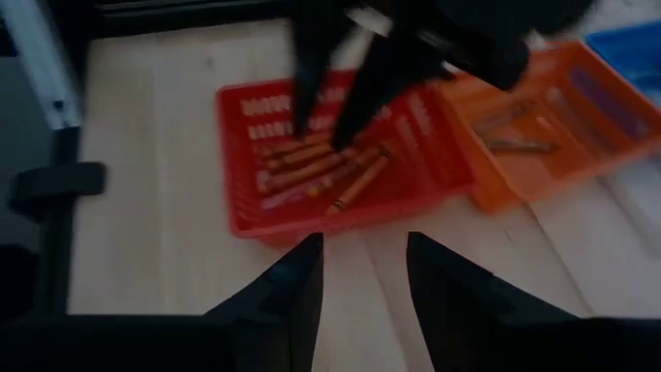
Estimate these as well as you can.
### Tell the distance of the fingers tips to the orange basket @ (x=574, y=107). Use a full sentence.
From the fingertips, the distance to the orange basket @ (x=574, y=107) comes to 28.8 cm.

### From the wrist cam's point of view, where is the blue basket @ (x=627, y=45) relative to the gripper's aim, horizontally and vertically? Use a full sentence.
In the plane at right angles to the fingers, the tool must move to align with the blue basket @ (x=627, y=45) by 26.8 cm to the right and 7.0 cm up.

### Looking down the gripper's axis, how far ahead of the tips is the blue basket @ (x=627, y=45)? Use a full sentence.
Depth-wise, along the approach, the blue basket @ (x=627, y=45) lies in front of the fingers by 24.8 cm.

